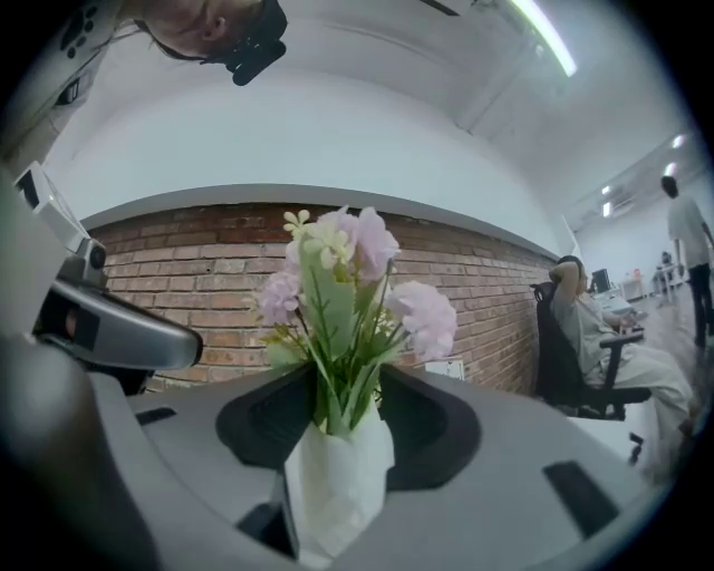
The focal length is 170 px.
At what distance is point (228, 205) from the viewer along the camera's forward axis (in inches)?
20.83

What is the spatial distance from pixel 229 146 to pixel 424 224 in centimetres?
89.7

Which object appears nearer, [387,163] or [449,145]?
[387,163]

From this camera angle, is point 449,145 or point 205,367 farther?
point 449,145

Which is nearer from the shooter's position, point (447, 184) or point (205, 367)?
point (205, 367)

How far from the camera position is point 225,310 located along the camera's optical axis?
17.75 inches

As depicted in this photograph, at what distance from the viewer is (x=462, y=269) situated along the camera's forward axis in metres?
0.745

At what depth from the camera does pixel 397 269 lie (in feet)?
2.107

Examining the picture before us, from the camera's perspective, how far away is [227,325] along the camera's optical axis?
0.440m

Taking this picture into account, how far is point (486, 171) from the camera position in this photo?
37.26 inches

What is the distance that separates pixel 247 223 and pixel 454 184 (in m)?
0.966

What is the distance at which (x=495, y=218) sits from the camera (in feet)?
2.468

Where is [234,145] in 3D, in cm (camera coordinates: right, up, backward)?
(-43.9, 52.9, -45.2)

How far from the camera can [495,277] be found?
0.819m

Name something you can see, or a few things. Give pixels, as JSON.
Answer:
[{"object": "stems", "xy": [339, 385]}, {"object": "white vase", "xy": [335, 480]}]

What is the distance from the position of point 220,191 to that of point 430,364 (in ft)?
2.607

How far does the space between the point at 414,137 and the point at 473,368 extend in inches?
49.36

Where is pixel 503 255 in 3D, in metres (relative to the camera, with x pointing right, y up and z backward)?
(1.031, 0.197, -0.905)
